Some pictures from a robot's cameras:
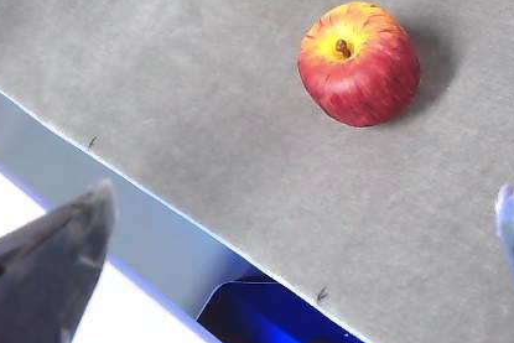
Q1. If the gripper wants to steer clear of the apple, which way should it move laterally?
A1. Left

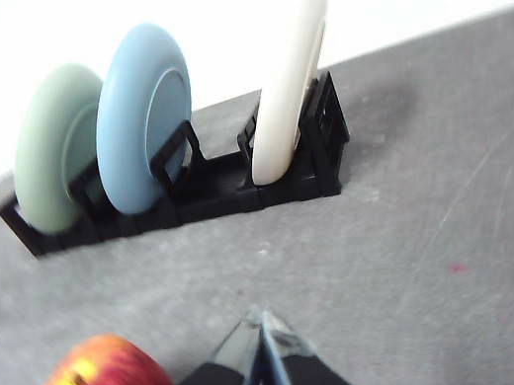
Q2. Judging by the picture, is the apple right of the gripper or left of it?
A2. Left

